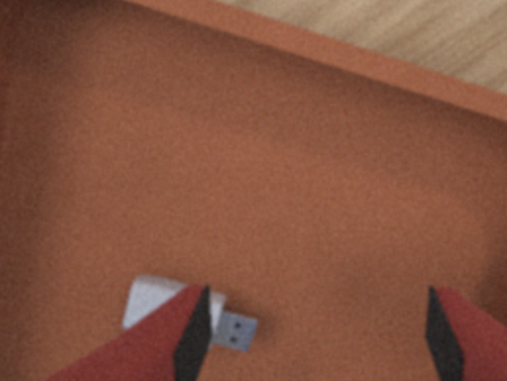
1. How far is the tray at pixel (221, 191) from the end effector fingertips?
~2.1 inches
2. Sideways, where's the plug at pixel (226, 319) compared to the fingertips?
1.1 inches left
3. What's the spacing between the jaw tips and the surface at (370, 376)?
~2.6 inches
